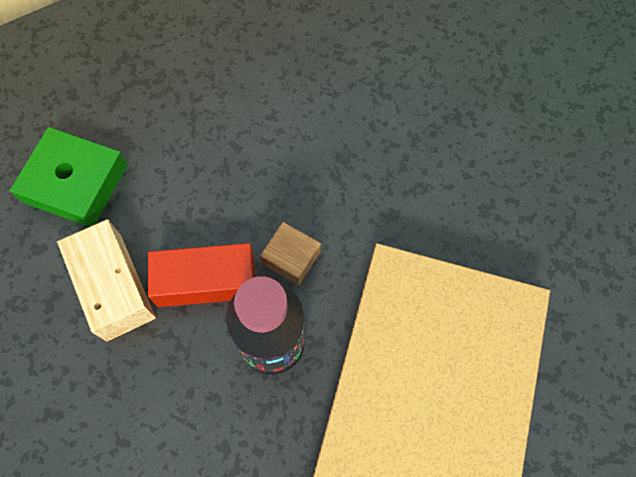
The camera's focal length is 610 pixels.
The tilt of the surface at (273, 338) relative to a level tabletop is 64 deg.
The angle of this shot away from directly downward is 21 deg.
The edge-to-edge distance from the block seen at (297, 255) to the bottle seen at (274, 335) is 24mm.
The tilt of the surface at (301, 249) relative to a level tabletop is 0 deg.
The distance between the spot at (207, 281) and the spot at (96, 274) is 79mm.
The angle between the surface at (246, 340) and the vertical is 26 deg.
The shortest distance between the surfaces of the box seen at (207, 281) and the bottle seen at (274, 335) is 12mm.
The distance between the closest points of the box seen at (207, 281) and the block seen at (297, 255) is 6mm.
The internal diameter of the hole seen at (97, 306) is 5mm.
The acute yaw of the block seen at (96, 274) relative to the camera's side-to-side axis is 63 deg.
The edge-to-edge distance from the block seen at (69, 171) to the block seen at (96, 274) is 16mm.
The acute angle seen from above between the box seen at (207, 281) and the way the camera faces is 82 deg.
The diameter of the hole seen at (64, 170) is 14mm.
